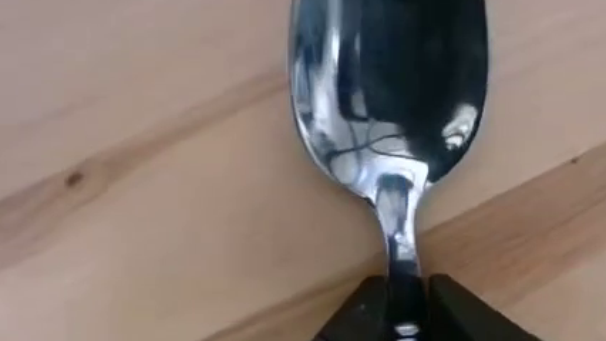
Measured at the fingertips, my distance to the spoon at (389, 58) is 5.4 cm.
